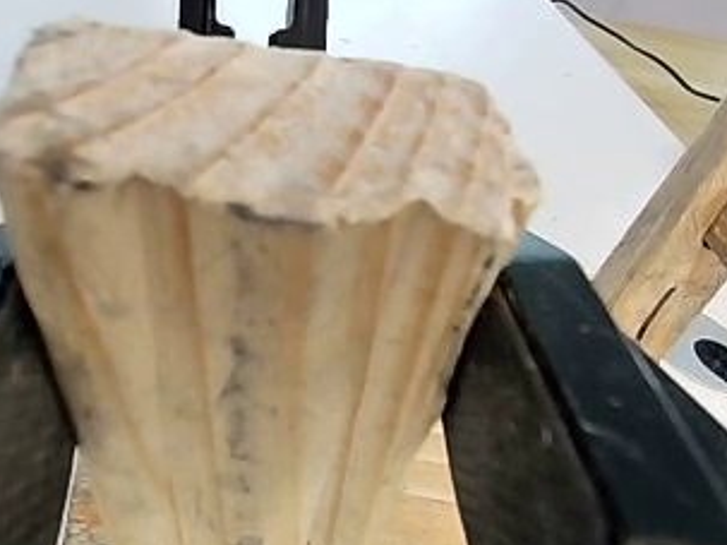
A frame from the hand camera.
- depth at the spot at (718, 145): 0.226m
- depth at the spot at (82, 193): 0.058m
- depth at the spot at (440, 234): 0.065m
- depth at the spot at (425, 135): 0.070m
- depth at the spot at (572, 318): 0.072m
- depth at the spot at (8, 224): 0.061m
